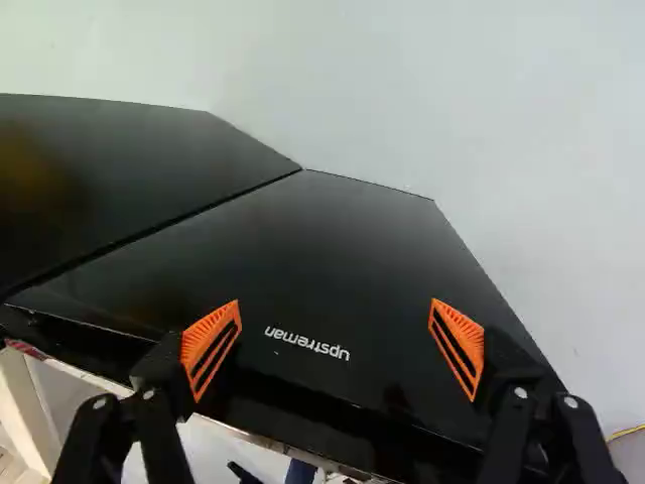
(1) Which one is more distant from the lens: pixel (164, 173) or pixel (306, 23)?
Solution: Pixel (306, 23)
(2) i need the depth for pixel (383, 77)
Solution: 71.0 cm
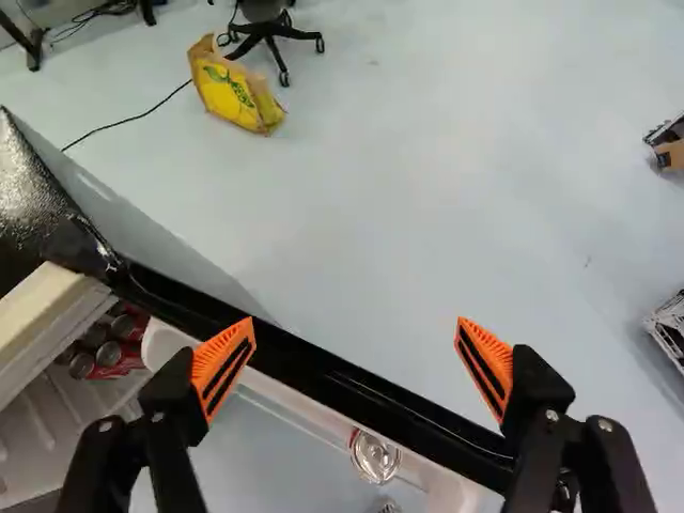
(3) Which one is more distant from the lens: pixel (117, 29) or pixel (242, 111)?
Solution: Pixel (117, 29)
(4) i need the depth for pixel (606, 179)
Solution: 127.7 cm
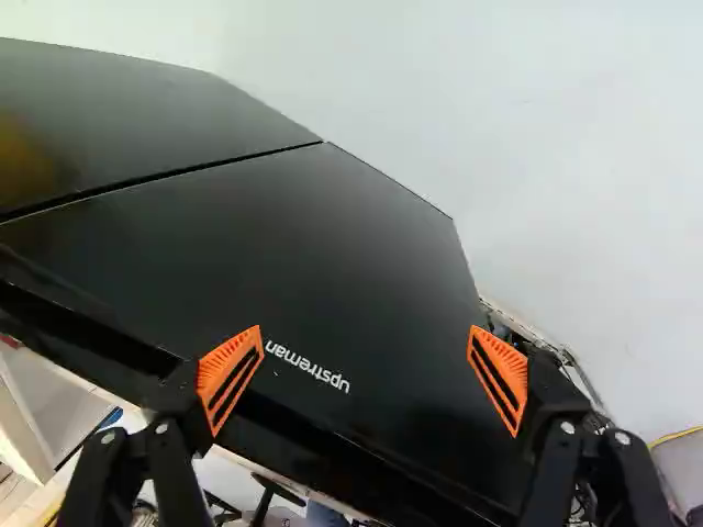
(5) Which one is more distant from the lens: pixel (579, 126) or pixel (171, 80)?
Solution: Pixel (579, 126)
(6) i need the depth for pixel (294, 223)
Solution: 34.9 cm
